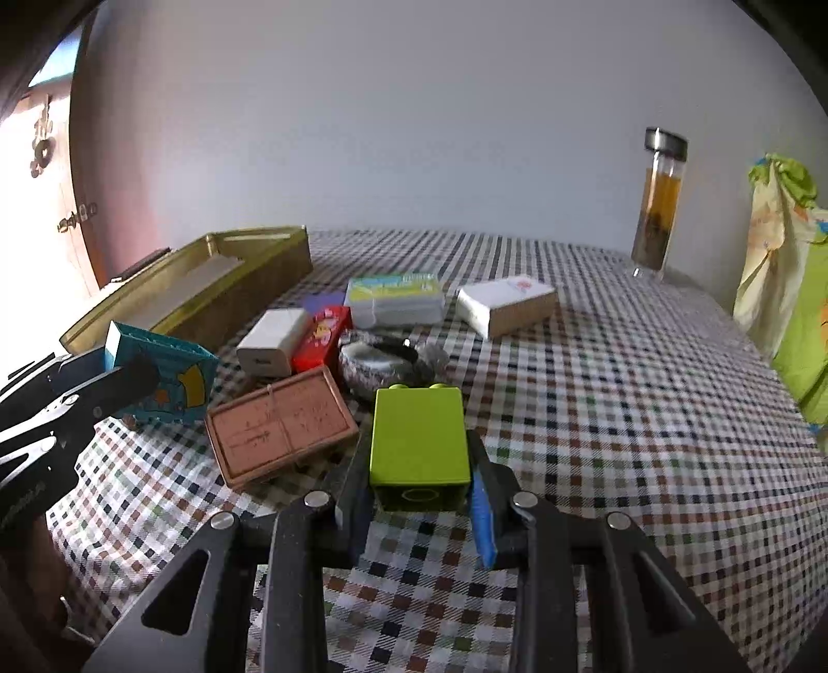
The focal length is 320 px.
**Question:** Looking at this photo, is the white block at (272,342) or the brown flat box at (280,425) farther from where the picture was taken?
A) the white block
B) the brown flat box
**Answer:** A)

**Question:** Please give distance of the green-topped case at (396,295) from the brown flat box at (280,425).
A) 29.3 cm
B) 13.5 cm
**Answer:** B)

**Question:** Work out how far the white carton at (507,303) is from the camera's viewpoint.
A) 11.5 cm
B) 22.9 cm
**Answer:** B)

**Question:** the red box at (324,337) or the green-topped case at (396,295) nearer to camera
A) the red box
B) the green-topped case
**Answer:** A)

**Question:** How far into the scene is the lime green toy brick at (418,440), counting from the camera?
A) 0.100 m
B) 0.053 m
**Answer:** A)

